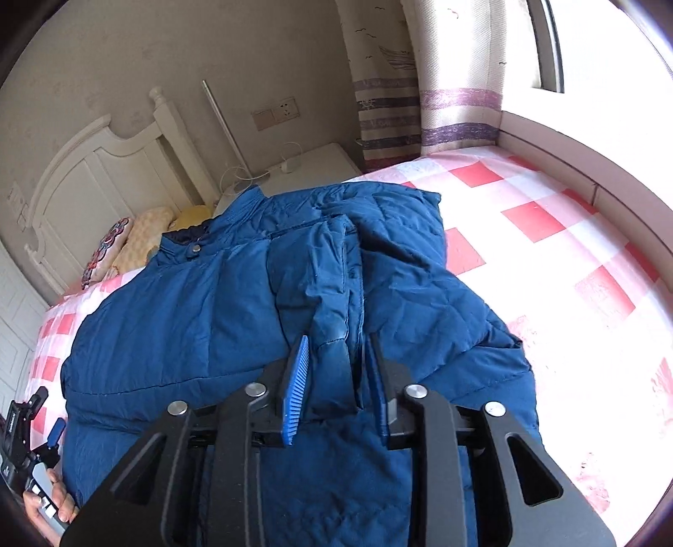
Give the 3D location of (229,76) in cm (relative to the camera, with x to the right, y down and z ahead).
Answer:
(-41.0, -75.1, 68.4)

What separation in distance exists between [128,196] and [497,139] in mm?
1325

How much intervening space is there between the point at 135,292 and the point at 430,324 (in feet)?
0.991

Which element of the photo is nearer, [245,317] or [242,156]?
[245,317]

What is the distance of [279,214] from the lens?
291mm

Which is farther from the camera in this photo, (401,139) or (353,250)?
(401,139)

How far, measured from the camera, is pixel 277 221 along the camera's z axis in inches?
11.05

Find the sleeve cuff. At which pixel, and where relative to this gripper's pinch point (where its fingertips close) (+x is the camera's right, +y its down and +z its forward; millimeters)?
[334, 332], offset (-3, -11, -7)

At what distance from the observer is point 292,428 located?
6.9 centimetres

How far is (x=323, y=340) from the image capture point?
0.394 feet

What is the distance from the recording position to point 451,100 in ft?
0.905

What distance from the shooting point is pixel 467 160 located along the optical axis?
312 mm

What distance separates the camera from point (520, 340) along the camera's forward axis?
120 mm

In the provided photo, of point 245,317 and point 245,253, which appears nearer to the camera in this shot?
point 245,317

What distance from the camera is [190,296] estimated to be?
0.591ft

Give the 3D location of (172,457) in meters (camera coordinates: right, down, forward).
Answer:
(-0.043, 0.046, 0.044)

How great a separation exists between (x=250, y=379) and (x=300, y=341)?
0.126ft

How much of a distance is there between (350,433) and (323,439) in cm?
1.5

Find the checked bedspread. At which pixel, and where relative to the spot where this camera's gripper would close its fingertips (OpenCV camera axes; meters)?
(547, 235), offset (0.198, -0.078, 0.058)

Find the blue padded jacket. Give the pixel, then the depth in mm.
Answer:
(189, 311), 169 mm
